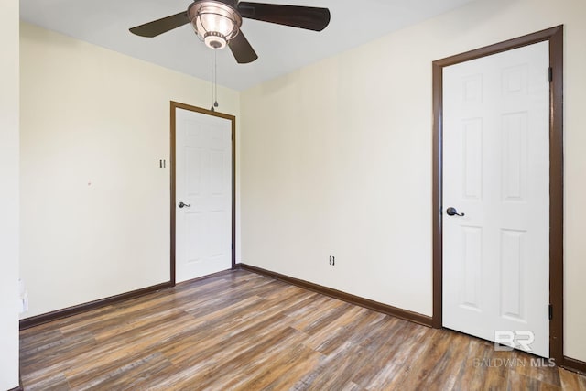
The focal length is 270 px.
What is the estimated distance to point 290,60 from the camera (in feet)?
10.1

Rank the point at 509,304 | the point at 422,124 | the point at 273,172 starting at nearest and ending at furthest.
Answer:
the point at 509,304
the point at 422,124
the point at 273,172

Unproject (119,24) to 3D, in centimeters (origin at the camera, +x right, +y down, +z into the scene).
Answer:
(-150, -148, 237)

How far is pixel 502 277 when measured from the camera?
203 cm

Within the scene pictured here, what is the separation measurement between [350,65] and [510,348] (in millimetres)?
2772

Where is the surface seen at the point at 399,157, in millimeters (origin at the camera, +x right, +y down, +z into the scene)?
(973, -351, 2500)

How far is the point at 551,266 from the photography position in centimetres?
183

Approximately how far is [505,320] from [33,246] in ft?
12.7

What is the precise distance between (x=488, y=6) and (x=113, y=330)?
12.8ft

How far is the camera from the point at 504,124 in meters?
2.00

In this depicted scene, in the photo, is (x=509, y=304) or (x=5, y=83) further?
(x=509, y=304)

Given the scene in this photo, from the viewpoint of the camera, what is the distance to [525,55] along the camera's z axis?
1.91 metres

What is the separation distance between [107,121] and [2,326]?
198 cm

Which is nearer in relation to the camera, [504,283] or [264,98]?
[504,283]

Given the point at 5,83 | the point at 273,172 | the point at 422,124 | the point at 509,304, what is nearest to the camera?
the point at 5,83

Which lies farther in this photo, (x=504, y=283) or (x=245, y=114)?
(x=245, y=114)

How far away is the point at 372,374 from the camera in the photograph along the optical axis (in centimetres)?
175

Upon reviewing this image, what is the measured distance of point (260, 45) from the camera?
2.71 metres

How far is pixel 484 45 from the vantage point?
2.06m

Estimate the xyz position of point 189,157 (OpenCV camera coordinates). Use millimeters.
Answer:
(-1310, -477, 3484)

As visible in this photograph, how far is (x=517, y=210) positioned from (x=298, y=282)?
2.26 meters

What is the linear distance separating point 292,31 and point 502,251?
2494 millimetres

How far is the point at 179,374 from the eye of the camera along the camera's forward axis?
175 centimetres
